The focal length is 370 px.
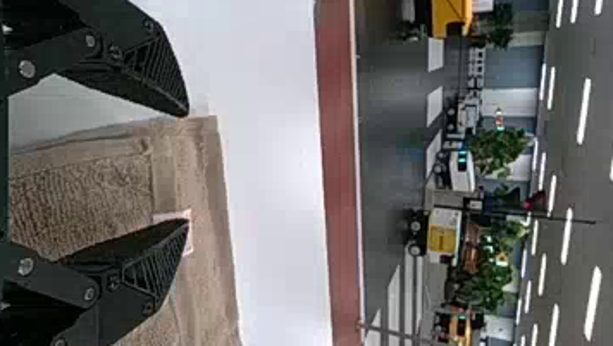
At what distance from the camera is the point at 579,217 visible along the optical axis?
22.749ft

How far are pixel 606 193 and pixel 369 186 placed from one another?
4.457 meters

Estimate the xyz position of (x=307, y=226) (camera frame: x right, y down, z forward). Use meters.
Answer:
(0.001, 0.057, 0.401)

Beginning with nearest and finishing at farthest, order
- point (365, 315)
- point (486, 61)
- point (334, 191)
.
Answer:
1. point (334, 191)
2. point (365, 315)
3. point (486, 61)

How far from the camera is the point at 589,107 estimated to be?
6.754 m

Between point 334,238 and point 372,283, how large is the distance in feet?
4.346

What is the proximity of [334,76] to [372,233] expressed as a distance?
1.789 metres

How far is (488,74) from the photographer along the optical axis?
44.560 feet

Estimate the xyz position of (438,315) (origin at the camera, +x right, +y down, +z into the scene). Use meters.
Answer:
(2.922, 3.168, 8.171)

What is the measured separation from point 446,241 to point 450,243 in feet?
0.164

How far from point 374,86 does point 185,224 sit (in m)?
3.465

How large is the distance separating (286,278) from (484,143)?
929.5 centimetres

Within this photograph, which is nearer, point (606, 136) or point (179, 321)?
point (179, 321)

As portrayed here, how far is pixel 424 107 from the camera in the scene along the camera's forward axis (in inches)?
237.29

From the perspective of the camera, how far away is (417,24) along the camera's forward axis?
431.3 centimetres

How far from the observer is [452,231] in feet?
16.475

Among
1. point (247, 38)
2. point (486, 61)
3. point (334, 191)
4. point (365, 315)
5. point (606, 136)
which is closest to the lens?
point (247, 38)

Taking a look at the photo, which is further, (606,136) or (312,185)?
(606,136)

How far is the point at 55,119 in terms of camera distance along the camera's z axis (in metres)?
0.178

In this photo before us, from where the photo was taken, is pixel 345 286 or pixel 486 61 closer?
pixel 345 286

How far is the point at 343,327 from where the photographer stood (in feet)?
10.282

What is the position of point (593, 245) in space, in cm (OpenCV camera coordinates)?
(478.0, 120.8, 599.8)

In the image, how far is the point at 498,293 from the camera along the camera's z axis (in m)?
9.687
